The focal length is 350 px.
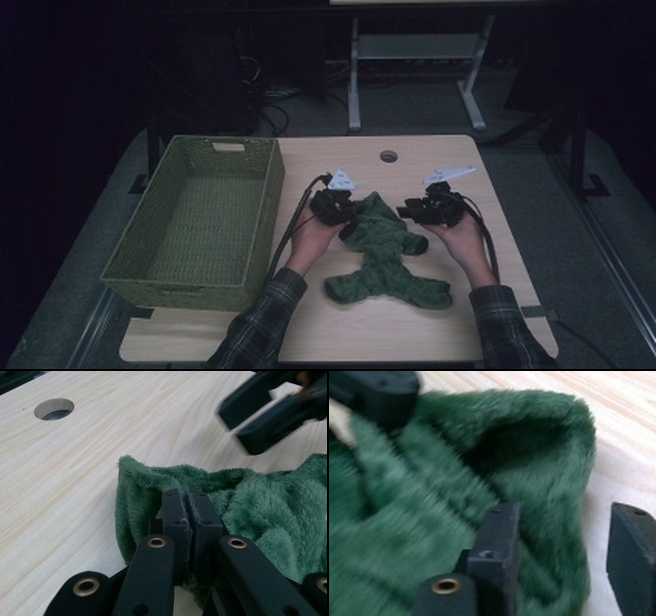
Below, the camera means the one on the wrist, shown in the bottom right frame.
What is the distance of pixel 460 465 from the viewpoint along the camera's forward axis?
160 millimetres

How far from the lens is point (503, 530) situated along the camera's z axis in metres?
0.09

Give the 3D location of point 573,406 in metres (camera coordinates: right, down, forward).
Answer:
(0.040, -0.043, 0.168)

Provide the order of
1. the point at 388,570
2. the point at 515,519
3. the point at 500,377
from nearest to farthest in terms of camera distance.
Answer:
the point at 515,519
the point at 388,570
the point at 500,377

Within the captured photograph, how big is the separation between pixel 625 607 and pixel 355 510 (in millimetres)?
117

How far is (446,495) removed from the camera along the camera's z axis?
15.0 centimetres

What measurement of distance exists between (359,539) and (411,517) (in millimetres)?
22

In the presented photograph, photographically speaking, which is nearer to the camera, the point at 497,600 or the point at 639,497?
the point at 497,600

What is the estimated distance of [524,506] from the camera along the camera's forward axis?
0.556 ft

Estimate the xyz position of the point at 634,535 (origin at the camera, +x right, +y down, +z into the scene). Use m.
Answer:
(0.035, 0.010, 0.081)

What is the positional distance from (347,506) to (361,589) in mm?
43

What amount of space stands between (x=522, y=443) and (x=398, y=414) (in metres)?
0.07

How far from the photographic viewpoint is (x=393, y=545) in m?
0.14

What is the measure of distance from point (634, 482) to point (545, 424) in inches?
2.52

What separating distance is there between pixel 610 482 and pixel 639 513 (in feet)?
0.35

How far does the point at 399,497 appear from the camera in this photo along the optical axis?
147mm

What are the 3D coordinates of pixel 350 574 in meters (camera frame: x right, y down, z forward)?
(-0.055, 0.032, 0.142)

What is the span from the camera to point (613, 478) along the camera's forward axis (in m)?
0.20

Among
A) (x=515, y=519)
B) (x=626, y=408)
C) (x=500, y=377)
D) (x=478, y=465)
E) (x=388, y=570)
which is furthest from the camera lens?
(x=500, y=377)

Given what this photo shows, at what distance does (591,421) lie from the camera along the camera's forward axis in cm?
17.2

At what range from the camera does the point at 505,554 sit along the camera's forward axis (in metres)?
0.07

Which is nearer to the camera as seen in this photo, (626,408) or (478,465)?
(478,465)
